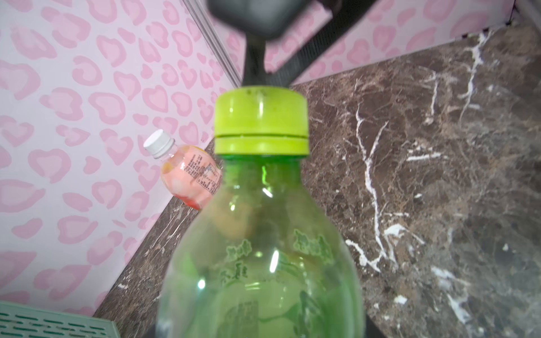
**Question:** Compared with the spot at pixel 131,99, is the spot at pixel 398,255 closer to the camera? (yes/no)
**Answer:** Yes

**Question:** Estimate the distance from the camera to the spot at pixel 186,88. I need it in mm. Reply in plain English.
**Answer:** Somewhere near 618 millimetres.

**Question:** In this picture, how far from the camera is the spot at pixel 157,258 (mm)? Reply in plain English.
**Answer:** I'd estimate 415 millimetres.

